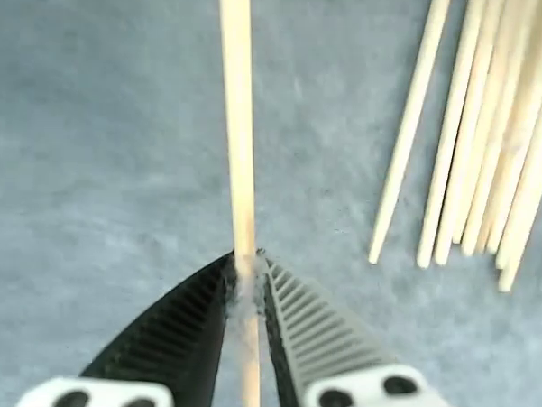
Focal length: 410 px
- the spot at (142, 296) camera depth: 0.20 m.
- further back: the spot at (186, 314) or the spot at (516, 63): The spot at (516, 63).
- the spot at (518, 191) observed depth: 0.17 m.
